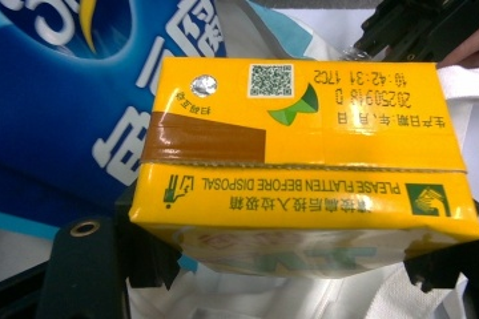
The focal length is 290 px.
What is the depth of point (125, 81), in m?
0.126
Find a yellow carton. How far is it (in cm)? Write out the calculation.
Location: (304, 178)
Edge pixels: (143, 163), (464, 173)
Size in pixels = √((464 - 143)² + (173 - 163)²) = 321 px
Physical size ≈ 7.3 cm
Depth = focal length · physical size / size in pixels = 290 · 7.3 / 321 = 6.6 cm
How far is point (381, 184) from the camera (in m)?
0.063
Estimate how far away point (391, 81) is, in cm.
7.2
